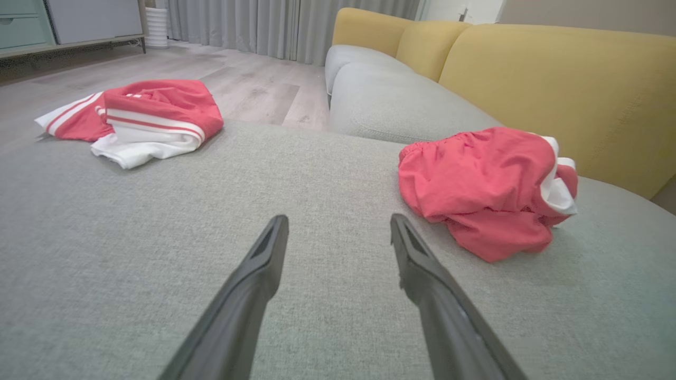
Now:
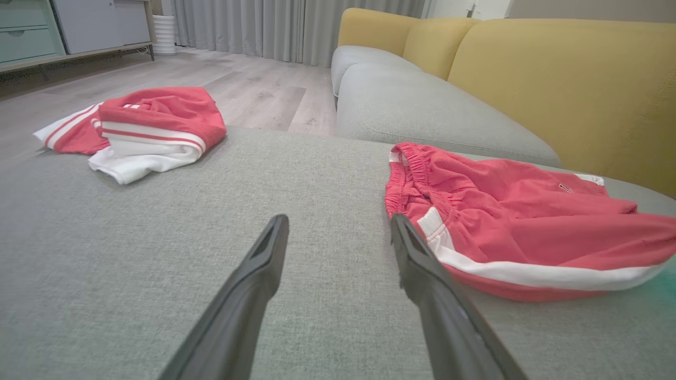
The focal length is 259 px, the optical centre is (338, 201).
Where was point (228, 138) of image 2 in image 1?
[225, 130]
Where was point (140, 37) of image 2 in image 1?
[132, 29]
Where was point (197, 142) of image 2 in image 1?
[197, 131]
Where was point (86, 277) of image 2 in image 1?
[96, 250]
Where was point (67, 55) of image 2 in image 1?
[57, 45]
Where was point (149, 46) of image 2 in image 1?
[141, 39]
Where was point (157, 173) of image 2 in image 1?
[158, 160]
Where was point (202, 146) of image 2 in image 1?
[201, 136]
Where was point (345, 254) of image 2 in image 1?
[336, 235]
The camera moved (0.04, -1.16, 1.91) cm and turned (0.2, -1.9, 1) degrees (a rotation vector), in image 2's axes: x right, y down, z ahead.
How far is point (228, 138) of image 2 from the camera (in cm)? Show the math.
Match in image 1: (225, 130)
Lens distortion: small
Without the rotation = (225, 130) rotated by (-0.2, 1.9, -1) degrees = (234, 134)
Parallax in x = 234 − 228 = 6 px, too small to triangulate
Depth ≈ 35.1 cm
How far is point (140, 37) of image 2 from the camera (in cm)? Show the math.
Match in image 1: (132, 29)
Lens distortion: too large to triangulate
Depth ≈ 210.6 cm
